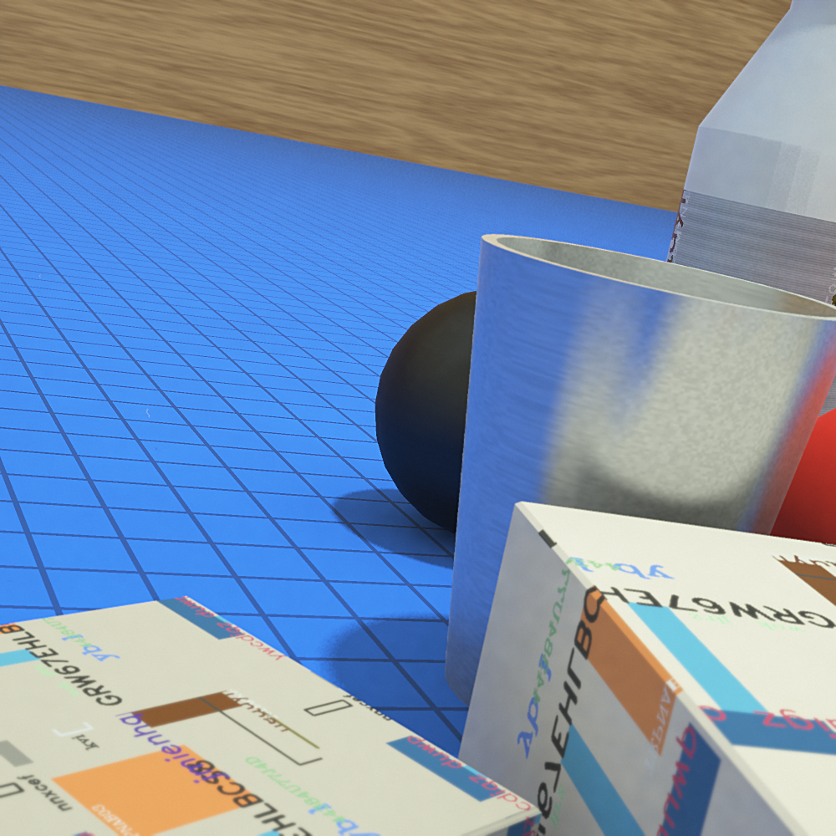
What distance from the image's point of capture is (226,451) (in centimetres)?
43.6

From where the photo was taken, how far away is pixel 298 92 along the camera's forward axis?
3.057 metres

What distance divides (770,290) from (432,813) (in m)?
0.164

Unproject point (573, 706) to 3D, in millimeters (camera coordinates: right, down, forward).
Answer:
(23, 42, 202)

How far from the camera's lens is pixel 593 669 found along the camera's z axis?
0.196 meters

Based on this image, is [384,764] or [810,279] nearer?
[384,764]

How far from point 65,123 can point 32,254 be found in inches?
51.66

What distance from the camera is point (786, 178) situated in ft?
1.193

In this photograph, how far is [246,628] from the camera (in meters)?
0.299

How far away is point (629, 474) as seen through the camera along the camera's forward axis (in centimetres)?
25.3

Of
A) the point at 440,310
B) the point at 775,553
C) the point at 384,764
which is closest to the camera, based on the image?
the point at 384,764

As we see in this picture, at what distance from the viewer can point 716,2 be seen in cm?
340.1

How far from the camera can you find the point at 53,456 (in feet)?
1.293

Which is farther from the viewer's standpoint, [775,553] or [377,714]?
[775,553]

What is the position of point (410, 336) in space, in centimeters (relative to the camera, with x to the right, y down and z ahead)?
(-0.2, -2.2, 38.2)

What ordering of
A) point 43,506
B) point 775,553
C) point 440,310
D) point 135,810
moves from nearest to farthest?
point 135,810 < point 775,553 < point 43,506 < point 440,310

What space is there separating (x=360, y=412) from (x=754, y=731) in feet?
1.229

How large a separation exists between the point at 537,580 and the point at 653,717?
2.04 inches

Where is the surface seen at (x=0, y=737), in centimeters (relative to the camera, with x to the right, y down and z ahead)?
(-5.3, 4.1, 17.5)

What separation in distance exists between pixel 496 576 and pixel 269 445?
195 mm

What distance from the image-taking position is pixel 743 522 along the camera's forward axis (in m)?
0.262

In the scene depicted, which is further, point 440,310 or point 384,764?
point 440,310
